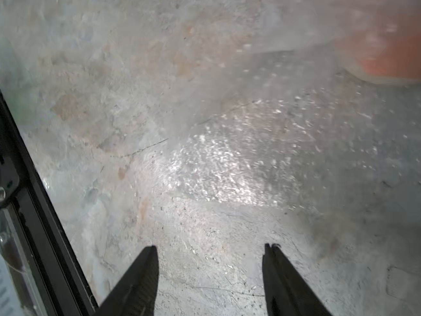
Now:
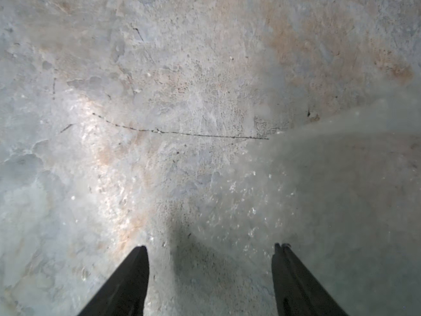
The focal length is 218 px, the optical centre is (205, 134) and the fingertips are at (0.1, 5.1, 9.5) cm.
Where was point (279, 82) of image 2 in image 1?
[190, 91]
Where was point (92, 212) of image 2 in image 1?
[124, 205]
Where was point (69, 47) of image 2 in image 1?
[92, 130]
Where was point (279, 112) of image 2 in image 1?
[196, 108]
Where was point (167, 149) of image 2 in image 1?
[147, 157]
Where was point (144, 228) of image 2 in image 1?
[149, 204]
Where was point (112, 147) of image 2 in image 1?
[123, 168]
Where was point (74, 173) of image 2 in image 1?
[111, 189]
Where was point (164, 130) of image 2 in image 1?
[143, 148]
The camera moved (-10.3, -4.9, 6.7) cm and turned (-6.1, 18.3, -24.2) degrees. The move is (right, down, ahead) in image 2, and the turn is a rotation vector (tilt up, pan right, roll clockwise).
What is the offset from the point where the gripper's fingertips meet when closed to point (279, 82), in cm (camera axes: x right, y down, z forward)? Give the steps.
Match in image 1: (190, 91)
Lens distortion: small
Without the rotation = (190, 91) rotated by (6.1, -18.3, 24.2) degrees = (143, 45)
Shift in x = 143 - 279 = -136 px
Pixels from centre = 143 - 205 = -62 px
Depth = (focal length * move right - pixels from centre * move ahead) / shift = (218 * (-10.3) - (-62) * 6.7) / (-136) = (-2245.4 - (-415.4)) / (-136) = -1830 / (-136) = 13.5 cm
Right of the camera: about 4.6 cm
Down from the camera: about -3.0 cm
From the fingertips = (right, down, depth) - fingertips = (4.6, -3.0, 13.5) - (0.1, 5.1, 9.5) = (4.5, -8.1, 4.0) cm
Between the fingers? no
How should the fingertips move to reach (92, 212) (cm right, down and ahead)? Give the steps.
Match in image 1: (124, 205)
Lens distortion: small
Without the rotation = (124, 205) rotated by (6.1, -18.3, 24.2) degrees = (12, 130)
Shift in y = 130 - 212 = -82 px
Pixels from centre = 130 - 134 = -4 px
Depth = (focal length * move down - pixels from centre * move ahead) / shift = (218 * (-4.9) - (-4) * 6.7) / (-82) = (-1068.2 - (-26.8)) / (-82) = -1041.4 / (-82) = 12.7 cm
Right of the camera: about -6.6 cm
Down from the camera: about 4.2 cm
From the fingertips = (right, down, depth) - fingertips = (-6.6, 4.2, 12.7) - (0.1, 5.1, 9.5) = (-6.7, -0.9, 3.2) cm
Between the fingers? no
